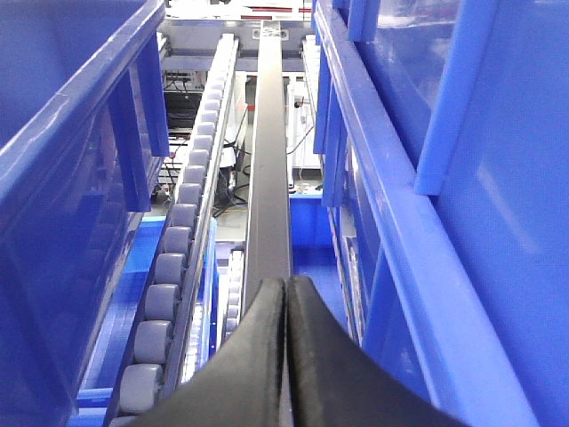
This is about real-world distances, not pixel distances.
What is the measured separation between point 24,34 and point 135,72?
14.6cm

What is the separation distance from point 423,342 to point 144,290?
303 mm

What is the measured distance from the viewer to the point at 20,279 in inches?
7.82

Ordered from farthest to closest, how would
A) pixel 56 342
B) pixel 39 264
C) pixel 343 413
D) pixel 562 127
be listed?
1. pixel 56 342
2. pixel 39 264
3. pixel 562 127
4. pixel 343 413

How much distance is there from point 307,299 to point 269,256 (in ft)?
0.841

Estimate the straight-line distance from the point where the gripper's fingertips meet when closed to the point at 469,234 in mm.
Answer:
66

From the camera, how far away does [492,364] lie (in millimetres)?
107

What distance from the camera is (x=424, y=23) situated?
196mm

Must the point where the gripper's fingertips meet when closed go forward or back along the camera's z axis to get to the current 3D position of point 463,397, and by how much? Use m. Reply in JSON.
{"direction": "back", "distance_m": 0.020}

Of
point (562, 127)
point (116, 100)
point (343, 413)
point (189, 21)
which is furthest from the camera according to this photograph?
point (189, 21)

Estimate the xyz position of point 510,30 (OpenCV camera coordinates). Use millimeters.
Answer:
(62, -46, 121)

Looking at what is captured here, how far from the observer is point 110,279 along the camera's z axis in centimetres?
33.8

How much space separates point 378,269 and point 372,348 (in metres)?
0.054

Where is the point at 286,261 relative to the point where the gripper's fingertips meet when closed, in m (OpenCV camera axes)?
(0.002, 0.020, 0.229)

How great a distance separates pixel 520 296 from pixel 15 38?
0.487m

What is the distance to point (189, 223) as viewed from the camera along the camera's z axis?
425 mm

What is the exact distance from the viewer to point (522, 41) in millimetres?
116

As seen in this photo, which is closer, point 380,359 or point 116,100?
point 380,359

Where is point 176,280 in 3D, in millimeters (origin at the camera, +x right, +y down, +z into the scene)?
(-89, 67, 364)

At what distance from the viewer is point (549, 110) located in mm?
104

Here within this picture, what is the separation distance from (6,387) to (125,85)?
21.3cm

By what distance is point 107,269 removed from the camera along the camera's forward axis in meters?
0.331

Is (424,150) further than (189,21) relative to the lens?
No

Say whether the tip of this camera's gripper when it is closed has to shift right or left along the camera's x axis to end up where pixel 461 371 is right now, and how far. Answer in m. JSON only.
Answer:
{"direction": "right", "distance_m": 0.042}

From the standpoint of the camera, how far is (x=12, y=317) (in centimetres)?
19.7

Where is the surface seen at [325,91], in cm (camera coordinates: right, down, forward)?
(4.6, -11.9, 48.4)

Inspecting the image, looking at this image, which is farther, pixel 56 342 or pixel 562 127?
pixel 56 342
